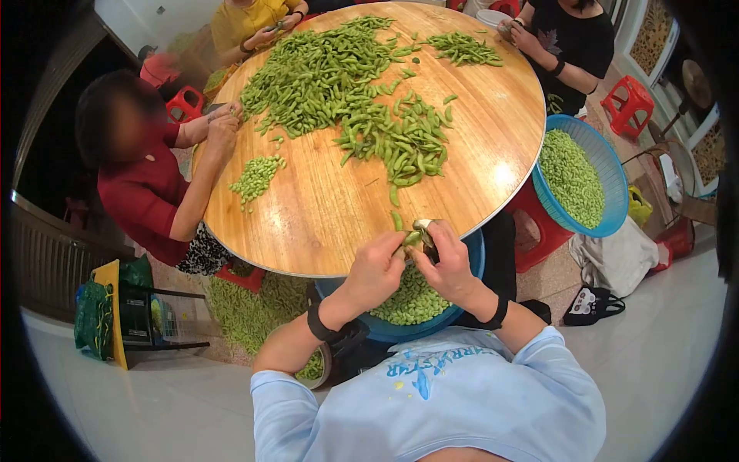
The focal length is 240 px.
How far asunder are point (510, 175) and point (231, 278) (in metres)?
1.490

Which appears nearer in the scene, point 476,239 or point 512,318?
point 512,318

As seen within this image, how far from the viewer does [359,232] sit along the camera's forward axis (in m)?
0.431

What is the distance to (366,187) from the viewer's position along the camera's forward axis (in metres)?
0.455

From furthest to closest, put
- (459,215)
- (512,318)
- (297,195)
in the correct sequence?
1. (297,195)
2. (459,215)
3. (512,318)

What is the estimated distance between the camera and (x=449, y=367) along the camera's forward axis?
0.254 metres

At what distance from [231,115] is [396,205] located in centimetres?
53.4

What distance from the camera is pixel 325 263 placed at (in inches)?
16.73

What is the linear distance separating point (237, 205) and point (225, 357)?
130.4 centimetres

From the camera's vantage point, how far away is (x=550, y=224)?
0.633 m

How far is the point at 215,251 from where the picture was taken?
2.404 ft

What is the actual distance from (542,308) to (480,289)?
91.2cm

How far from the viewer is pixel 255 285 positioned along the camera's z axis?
1.201 meters

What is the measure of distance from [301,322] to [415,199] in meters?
0.286

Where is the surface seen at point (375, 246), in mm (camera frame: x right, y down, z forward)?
(3, 29, 298)

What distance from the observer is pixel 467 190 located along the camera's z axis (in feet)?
1.350

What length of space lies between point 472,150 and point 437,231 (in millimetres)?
232

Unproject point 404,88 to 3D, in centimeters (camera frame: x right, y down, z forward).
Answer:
(7.6, -32.8, 51.1)

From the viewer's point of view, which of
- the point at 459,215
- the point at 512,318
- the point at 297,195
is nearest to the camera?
the point at 512,318

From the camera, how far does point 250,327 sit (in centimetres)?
113.7

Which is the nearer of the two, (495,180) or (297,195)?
(495,180)

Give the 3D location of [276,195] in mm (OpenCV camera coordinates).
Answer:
(-216, -61, 494)

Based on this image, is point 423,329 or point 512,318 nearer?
point 512,318
